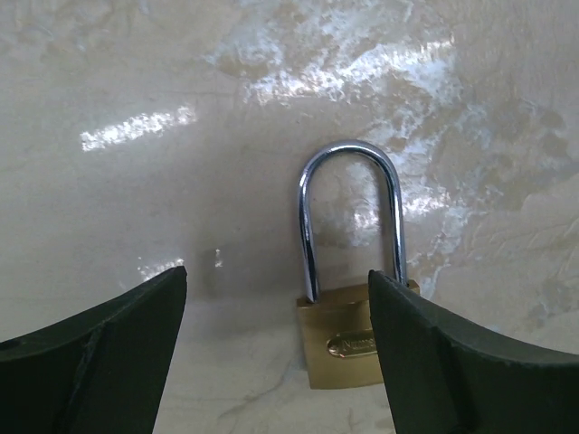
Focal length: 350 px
**Question:** In this view, are the fingertips located to the left of the steel shackle at 342,146?
**Answer:** Yes.

**Question:** Which way do you shift the gripper sideways to widen the gap between it and the padlock at 335,316?
**Answer:** Left.

**Question:** in the photo, does the padlock at 335,316 have to go down or up to get to the steel shackle at 342,146?
**Answer:** Up.

